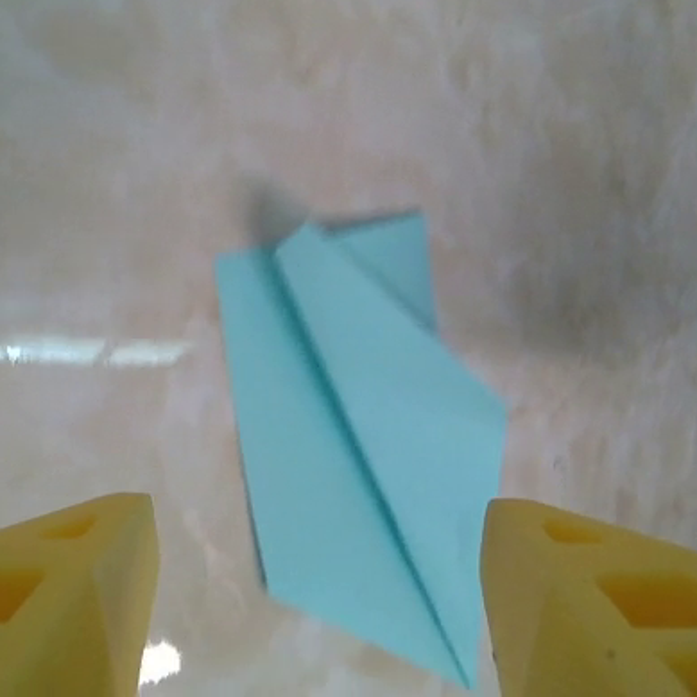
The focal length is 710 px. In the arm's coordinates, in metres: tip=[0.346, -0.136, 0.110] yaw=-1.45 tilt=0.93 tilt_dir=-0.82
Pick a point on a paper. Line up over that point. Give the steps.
Paper: at (371, 438)
Going straight down, the gripper lands at: (22, 437)
Offset right in the image ≈ 0.117 m
Offset up in the image ≈ -0.015 m
Image right, in the arm's axes = (cos(yaw), sin(yaw)) = (cos(-1.45), sin(-1.45)) = (0.121, -0.993)
Image up, in the arm's axes = (-sin(yaw), cos(yaw)) = (0.993, 0.121)
Move = offset right * image right + offset up * image up = 0.117 * (0.121, -0.993) + (-0.015) * (0.993, 0.121) = (-0.001, -0.118) m
New position = tip + move = (0.346, -0.136) + (-0.001, -0.118) = (0.345, -0.254) m
Length of the move = sqrt((-0.001)^2 + (-0.118)^2) = 0.118 m
Lined up before the move (within 0.02 m)? 0.118 >= 0.02, so no
